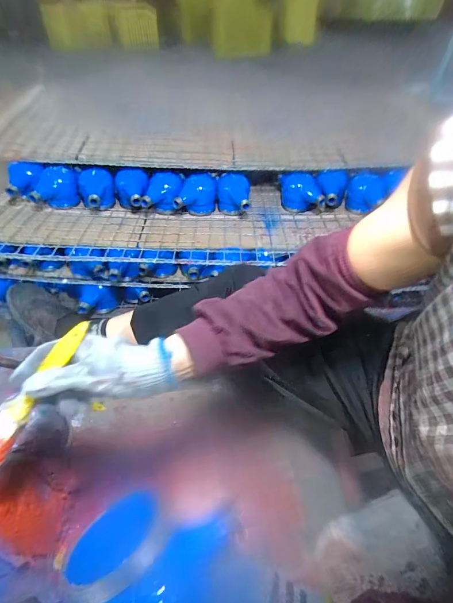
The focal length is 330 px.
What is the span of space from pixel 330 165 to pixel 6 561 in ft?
3.023

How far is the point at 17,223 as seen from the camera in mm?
730

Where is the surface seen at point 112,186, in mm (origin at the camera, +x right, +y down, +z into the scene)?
(-276, -278, 812)

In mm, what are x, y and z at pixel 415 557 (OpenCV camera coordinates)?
(180, 244, 319)

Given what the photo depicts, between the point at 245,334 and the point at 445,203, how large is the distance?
21.6 centimetres

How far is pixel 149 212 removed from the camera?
0.815 metres

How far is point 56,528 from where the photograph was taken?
0.539m

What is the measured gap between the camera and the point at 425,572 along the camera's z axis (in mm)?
307

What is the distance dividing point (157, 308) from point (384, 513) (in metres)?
0.465

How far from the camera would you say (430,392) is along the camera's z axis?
0.302m

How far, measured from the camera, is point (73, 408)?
1.135 ft

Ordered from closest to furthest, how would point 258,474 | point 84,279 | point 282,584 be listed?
point 282,584 < point 258,474 < point 84,279

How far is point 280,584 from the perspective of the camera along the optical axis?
9.61 inches

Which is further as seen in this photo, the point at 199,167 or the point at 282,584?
the point at 199,167

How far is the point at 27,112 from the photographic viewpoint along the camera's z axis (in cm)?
92.0

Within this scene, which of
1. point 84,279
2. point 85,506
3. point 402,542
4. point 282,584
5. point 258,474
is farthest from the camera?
point 84,279

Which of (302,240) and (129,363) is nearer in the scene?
(129,363)

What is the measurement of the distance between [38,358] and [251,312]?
0.227 metres

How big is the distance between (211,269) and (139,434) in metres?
0.372

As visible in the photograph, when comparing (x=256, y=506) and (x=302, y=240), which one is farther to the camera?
(x=302, y=240)

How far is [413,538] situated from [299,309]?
0.255 metres

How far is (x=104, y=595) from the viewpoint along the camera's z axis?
0.637 feet

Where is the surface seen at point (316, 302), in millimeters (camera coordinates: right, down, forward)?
(100, 1, 373)
